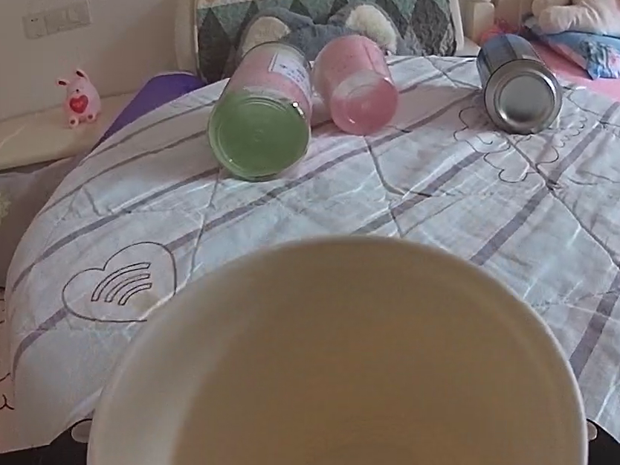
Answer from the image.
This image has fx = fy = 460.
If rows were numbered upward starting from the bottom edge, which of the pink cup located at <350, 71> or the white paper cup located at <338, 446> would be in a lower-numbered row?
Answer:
the white paper cup
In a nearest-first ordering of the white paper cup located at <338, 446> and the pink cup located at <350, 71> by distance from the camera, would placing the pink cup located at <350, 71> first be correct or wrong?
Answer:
wrong
